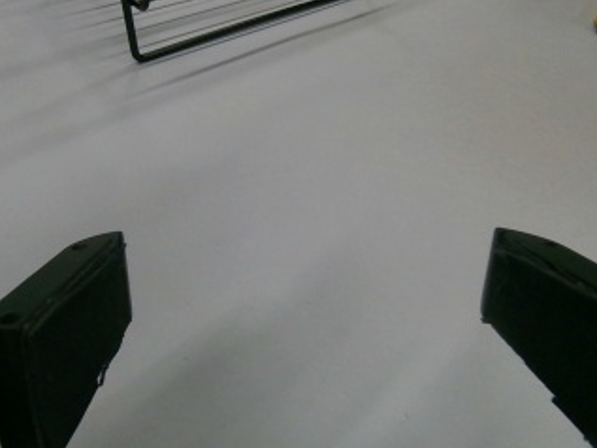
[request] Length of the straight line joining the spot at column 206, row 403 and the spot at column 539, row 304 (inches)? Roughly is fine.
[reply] 4 inches
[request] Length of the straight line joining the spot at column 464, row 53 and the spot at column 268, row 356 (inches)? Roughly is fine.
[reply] 10 inches
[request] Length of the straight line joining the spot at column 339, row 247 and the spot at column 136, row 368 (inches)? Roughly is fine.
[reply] 3 inches
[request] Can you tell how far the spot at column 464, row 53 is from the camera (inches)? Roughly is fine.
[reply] 11 inches
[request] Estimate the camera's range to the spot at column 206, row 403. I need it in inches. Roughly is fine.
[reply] 5 inches
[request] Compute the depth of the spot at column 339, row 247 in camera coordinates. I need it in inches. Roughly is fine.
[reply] 7 inches
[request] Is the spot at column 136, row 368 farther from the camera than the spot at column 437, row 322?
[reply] No
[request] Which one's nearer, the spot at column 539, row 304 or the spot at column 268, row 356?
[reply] The spot at column 539, row 304
